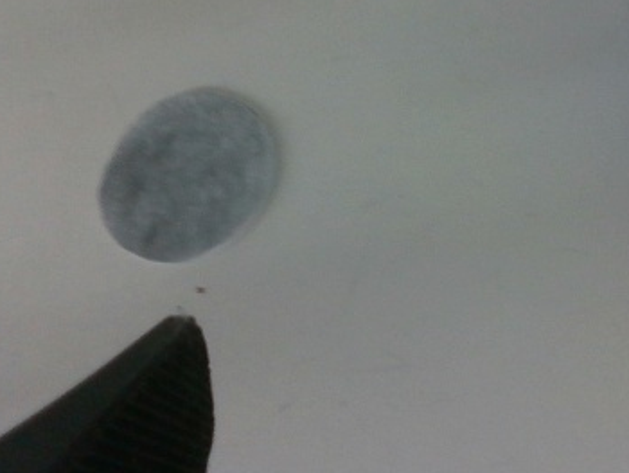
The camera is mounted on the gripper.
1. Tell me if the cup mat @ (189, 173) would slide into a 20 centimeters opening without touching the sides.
yes
